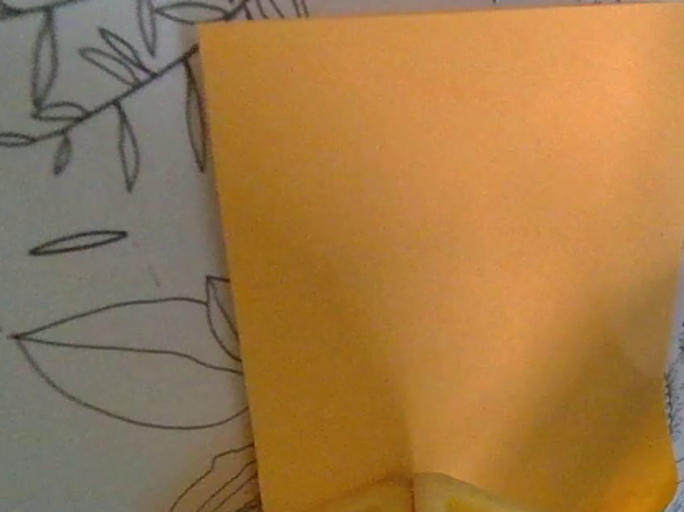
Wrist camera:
**Question:** Report the depth value at the spot at column 349, row 322.
**Answer:** The camera sees the spot at column 349, row 322 at a depth of 7.7 centimetres.

**Question:** What distance is the spot at column 263, row 332 from the camera at?
**Answer:** The camera is separated from the spot at column 263, row 332 by 7.1 centimetres.

**Question:** quick q: the spot at column 326, row 0 under 3 centimetres from the cam? Return a boolean.
**Answer:** False

**Question:** How far does the camera sit from the spot at column 247, row 222?
**Answer:** The range from the camera to the spot at column 247, row 222 is 6.7 centimetres.

**Question:** Find the depth of the spot at column 90, row 423.
**Answer:** Relative to the camera, the spot at column 90, row 423 sits at a depth of 6.3 centimetres.

**Question:** Looking at this photo, what's the depth of the spot at column 463, row 88?
**Answer:** The spot at column 463, row 88 sits 7.8 centimetres from the camera.

**Question:** The spot at column 399, row 260 — depth?
**Answer:** The photo places the spot at column 399, row 260 at a depth of 7.9 centimetres.

